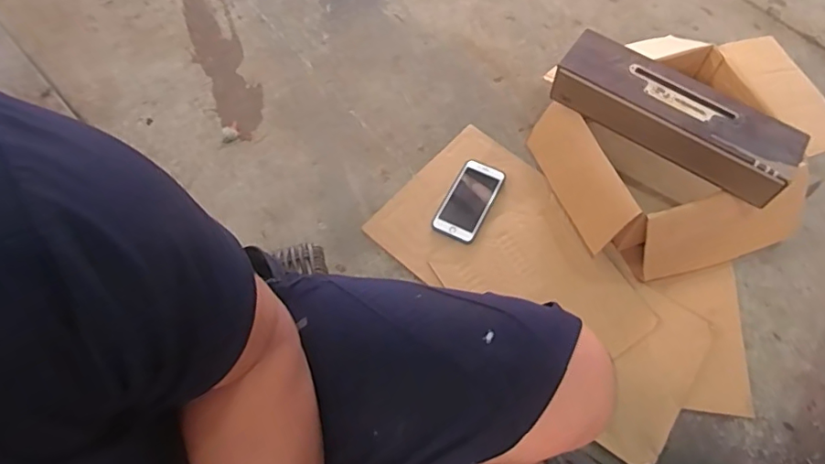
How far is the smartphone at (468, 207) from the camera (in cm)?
91.8
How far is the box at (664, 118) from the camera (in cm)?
81.8
